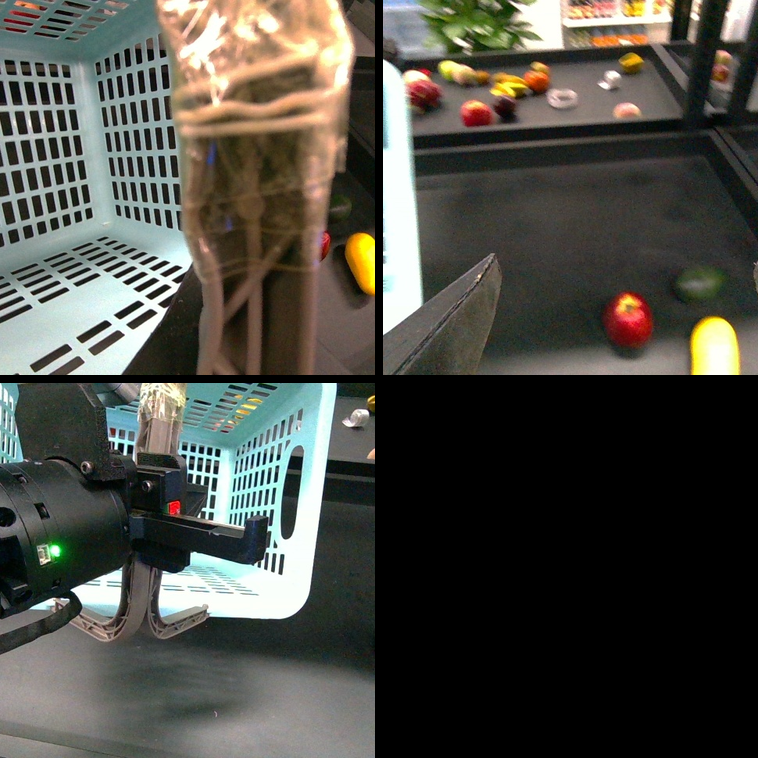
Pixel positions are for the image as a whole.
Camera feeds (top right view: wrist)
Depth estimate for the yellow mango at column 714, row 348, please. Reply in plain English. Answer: The camera sees the yellow mango at column 714, row 348 at a depth of 42.7 cm.
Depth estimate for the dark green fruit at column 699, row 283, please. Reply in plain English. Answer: The camera sees the dark green fruit at column 699, row 283 at a depth of 50.3 cm.
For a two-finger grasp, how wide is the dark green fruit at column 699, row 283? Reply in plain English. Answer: A gripper closing on the dark green fruit at column 699, row 283 needs an opening of about 5.2 cm.
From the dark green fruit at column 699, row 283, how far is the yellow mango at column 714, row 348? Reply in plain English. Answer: The direct distance between the dark green fruit at column 699, row 283 and the yellow mango at column 714, row 348 works out to 10.2 cm.
